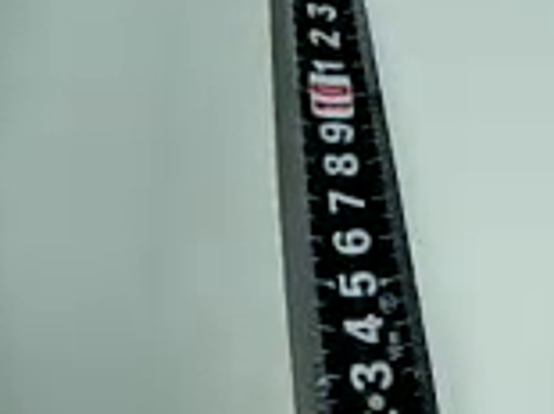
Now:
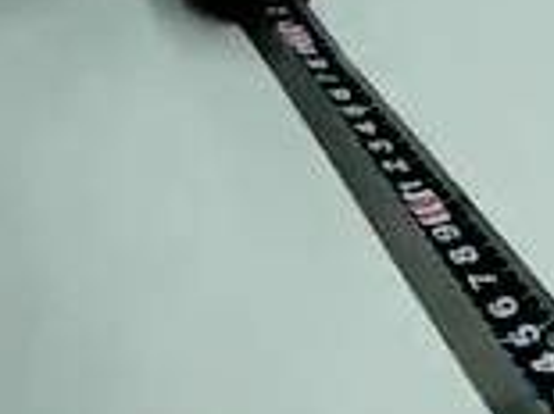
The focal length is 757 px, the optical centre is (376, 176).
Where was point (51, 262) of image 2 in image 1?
out of view
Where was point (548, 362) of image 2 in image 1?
[369, 327]
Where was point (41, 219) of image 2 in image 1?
out of view
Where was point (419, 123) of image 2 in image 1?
out of view
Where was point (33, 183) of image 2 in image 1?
out of view
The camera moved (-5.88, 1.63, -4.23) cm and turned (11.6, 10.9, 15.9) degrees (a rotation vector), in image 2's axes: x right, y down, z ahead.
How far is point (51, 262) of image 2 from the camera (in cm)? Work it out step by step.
Match in image 1: out of view, so can't triangulate
Estimated depth ≈ 21.4 cm
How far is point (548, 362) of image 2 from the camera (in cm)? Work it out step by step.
Match in image 1: (369, 327)
Lens distortion: too large to triangulate
Estimated depth ≈ 17.9 cm
